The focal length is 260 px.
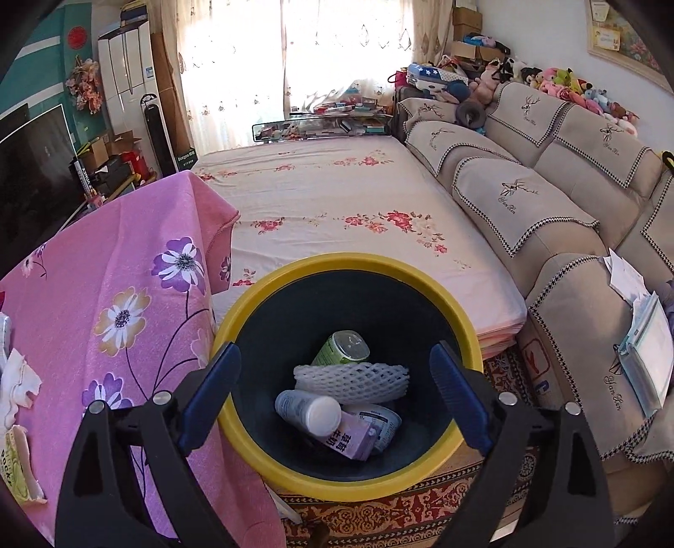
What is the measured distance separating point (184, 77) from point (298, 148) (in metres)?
1.546

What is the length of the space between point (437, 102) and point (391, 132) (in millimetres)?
597

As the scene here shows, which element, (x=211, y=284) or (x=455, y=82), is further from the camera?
(x=455, y=82)

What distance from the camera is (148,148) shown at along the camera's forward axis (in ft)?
5.367

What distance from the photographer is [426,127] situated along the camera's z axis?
57.79 inches

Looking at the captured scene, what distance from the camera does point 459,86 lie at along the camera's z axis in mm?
1460

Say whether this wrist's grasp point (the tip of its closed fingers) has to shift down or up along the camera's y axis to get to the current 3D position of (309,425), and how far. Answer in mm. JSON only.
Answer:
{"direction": "down", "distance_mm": 106}

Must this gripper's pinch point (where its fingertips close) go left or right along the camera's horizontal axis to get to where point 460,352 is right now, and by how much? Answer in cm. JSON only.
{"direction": "right", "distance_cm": 11.2}

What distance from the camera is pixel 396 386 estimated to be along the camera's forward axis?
0.951 feet

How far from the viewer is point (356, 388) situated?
29.0 cm

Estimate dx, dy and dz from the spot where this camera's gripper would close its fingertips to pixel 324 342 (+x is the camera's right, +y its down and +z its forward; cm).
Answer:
(-1.4, 5.2, 20.7)

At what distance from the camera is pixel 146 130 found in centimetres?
152.5

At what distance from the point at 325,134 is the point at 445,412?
234.0 cm

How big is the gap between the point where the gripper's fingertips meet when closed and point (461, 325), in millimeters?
139

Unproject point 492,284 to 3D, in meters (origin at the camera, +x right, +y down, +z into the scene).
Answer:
(0.591, 0.034, 0.844)

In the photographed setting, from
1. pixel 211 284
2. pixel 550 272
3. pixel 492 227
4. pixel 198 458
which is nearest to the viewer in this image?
pixel 198 458

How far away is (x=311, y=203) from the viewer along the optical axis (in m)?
1.254

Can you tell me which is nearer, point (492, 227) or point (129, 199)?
point (129, 199)

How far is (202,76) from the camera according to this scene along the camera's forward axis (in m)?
1.722

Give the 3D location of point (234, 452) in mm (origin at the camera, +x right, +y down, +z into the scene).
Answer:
(-77, 135, 152)

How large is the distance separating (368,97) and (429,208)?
1.688 meters

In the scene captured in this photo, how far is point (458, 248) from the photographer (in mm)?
991

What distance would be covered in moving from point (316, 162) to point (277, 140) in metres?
0.757

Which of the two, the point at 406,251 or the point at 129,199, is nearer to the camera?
the point at 129,199

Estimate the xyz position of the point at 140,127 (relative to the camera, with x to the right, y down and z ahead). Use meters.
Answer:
(-1.678, -1.286, 1.483)

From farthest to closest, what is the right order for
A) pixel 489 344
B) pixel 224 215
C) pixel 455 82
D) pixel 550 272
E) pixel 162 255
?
pixel 455 82 > pixel 489 344 > pixel 550 272 > pixel 224 215 > pixel 162 255

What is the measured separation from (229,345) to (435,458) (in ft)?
0.511
